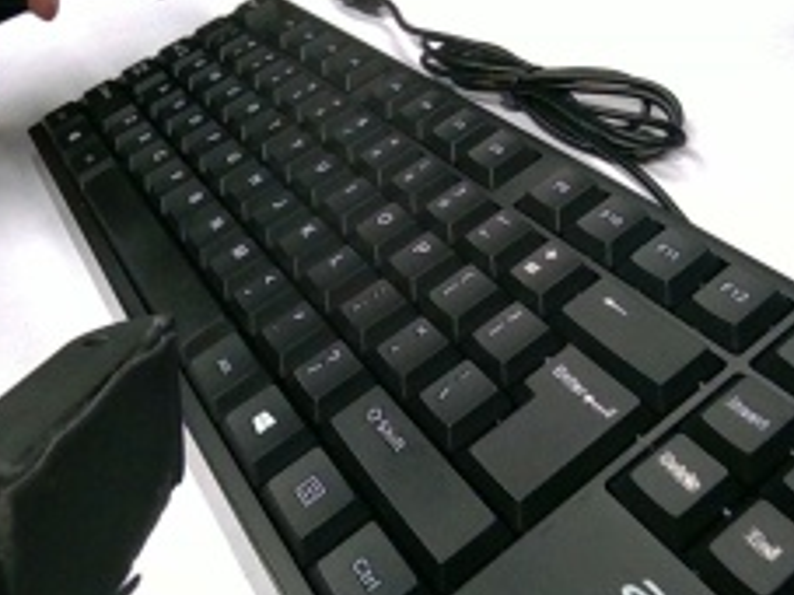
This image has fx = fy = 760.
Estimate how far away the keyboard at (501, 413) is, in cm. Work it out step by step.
Physical size: about 12.8 cm
Edges: (256, 547), (766, 270)
Size in the image = sqrt((766 - 256)^2 + (547 - 270)^2) = 580 px
Distance from the camera = focal length * physical size / size in the image = 760 * 12.8 / 580 = 16.8 cm
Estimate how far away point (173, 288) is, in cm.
22.3
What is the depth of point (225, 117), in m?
0.286
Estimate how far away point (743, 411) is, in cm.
14.7
